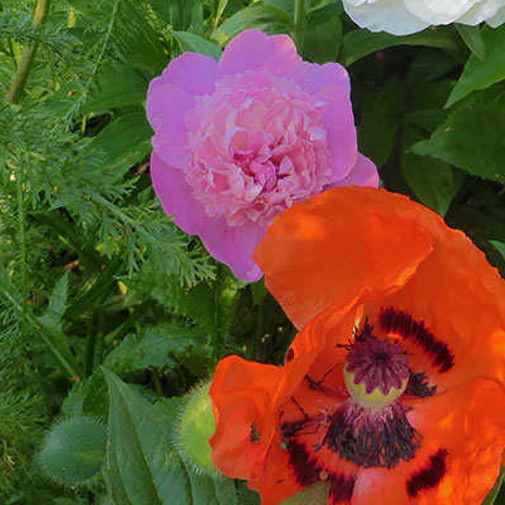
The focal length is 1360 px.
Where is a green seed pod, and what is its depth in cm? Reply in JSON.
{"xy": [196, 430], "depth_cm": 42.8}
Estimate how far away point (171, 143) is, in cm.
45.1
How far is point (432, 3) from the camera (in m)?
0.467
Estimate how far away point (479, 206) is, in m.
0.621
